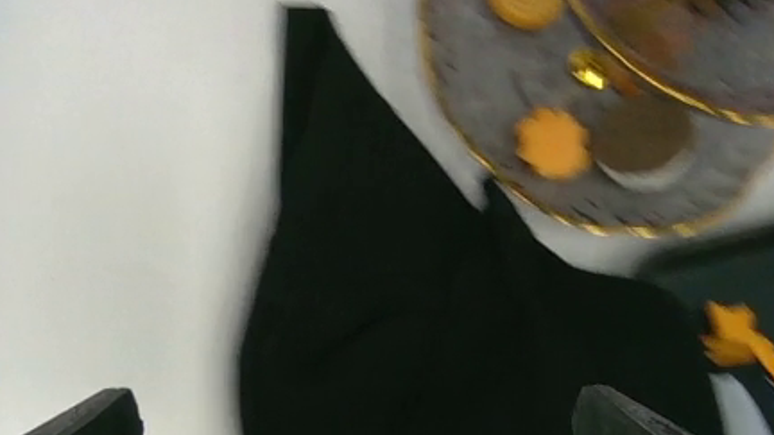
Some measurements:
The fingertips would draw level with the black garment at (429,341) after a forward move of 0.15 m.
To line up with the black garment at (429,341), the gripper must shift right.
